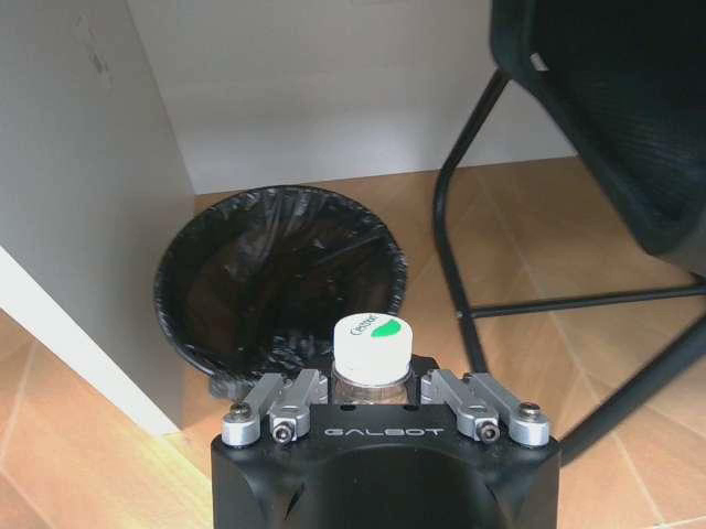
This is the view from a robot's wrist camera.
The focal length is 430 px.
[request] What's the z-distance of the surface at column 432, row 83 from the camera, in cm?
[reply] About 83.0 centimeters.
[request] How much is the distance from the surface at column 310, row 99 to the surface at column 592, row 209, in cm?
[reply] roughly 64.8 centimeters
[request] Say how far the surface at column 287, row 98 is from the surface at column 485, row 314. Answer in cm.
[reply] That's roughly 54.2 centimeters.
[request] Is the surface at column 260, row 122 more distant from the camera than 40 centimeters? Reply YES or NO.
[reply] YES.
